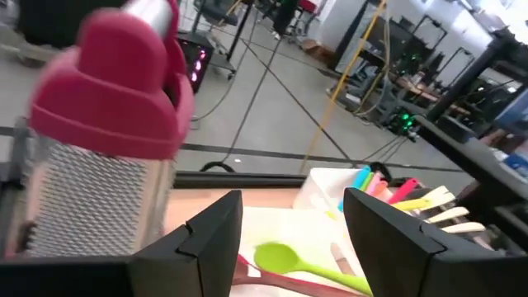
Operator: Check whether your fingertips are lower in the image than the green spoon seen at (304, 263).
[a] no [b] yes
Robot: a
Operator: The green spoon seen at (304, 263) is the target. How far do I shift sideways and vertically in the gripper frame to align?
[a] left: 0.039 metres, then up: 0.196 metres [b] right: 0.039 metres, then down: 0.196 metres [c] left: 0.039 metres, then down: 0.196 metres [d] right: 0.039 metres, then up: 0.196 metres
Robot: b
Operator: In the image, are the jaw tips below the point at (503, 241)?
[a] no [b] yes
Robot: a
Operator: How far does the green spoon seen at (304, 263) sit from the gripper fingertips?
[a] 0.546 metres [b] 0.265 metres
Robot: b
